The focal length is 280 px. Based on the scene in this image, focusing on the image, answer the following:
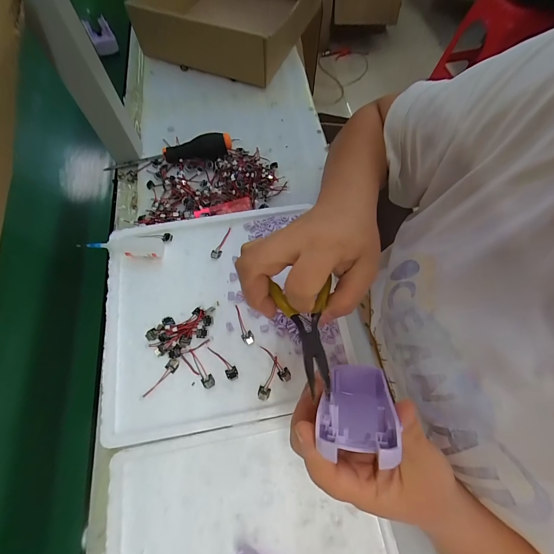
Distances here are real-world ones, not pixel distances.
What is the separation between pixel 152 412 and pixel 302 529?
18.3 cm

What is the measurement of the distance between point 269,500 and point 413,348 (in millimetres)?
201

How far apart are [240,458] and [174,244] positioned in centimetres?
26.0

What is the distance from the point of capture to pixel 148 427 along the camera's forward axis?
0.290 metres

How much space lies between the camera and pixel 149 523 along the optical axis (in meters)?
0.262

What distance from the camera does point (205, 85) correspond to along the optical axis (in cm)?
50.2

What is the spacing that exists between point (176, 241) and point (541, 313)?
366 mm

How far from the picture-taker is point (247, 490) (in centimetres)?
27.6

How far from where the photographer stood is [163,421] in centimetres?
29.4

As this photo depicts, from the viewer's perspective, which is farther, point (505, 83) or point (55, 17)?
point (55, 17)

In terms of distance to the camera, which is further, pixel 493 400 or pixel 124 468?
pixel 124 468

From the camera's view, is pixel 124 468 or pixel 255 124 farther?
pixel 255 124

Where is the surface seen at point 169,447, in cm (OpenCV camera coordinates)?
(-10.6, 16.8, 28.2)

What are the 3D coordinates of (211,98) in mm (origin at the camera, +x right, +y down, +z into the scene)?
(-115, -312, 498)

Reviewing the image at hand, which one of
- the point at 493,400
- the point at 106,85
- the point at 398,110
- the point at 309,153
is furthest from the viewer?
the point at 309,153

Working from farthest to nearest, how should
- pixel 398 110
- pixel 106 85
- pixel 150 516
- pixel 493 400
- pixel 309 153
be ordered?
1. pixel 309 153
2. pixel 106 85
3. pixel 398 110
4. pixel 150 516
5. pixel 493 400

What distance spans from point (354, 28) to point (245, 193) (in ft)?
4.954

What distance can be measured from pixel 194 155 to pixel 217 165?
0.127ft

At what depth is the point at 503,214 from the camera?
20.5cm

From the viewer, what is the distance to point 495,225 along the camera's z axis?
208 mm

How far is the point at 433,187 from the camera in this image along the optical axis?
0.270 m

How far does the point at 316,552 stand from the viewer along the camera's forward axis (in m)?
0.259

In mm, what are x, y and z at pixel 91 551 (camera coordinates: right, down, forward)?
(-176, 260, 270)
